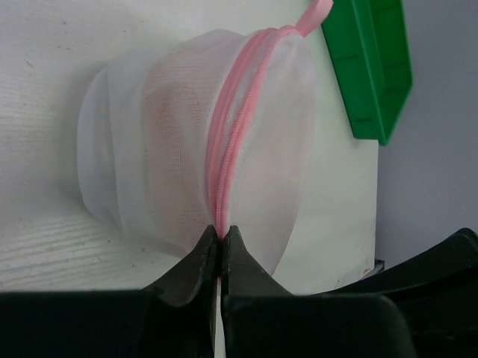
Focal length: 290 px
Test item: indicate whether the laundry bag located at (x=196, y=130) is located left or right of the gripper.

My answer: left.

